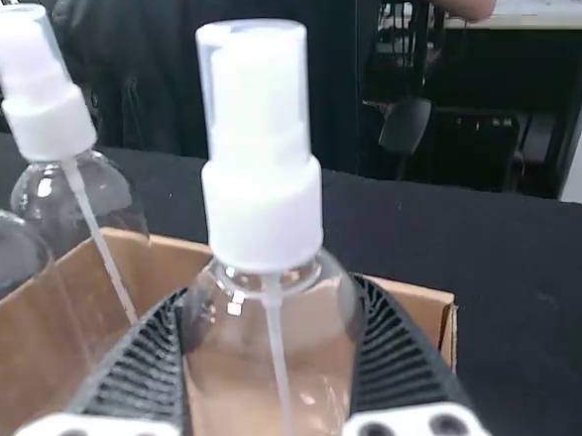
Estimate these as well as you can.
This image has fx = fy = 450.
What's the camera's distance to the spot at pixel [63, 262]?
~0.149 m.
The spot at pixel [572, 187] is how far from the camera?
~1.441 m.
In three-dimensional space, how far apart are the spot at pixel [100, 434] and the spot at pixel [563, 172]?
~1.650 m.
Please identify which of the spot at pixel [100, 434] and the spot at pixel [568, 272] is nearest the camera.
The spot at pixel [100, 434].
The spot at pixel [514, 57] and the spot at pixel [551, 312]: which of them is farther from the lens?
The spot at pixel [514, 57].
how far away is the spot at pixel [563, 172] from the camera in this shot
~1.442 m.
